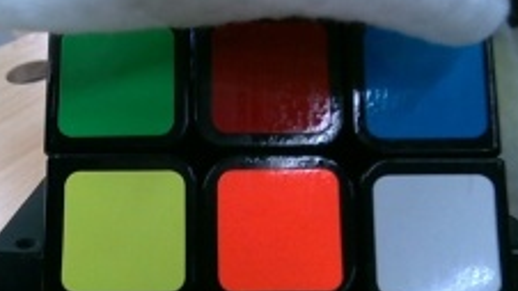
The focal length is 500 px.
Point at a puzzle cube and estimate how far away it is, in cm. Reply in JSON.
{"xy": [276, 234], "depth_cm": 6.9}
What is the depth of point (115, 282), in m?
0.07
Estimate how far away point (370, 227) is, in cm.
6.8
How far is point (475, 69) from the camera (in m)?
0.07
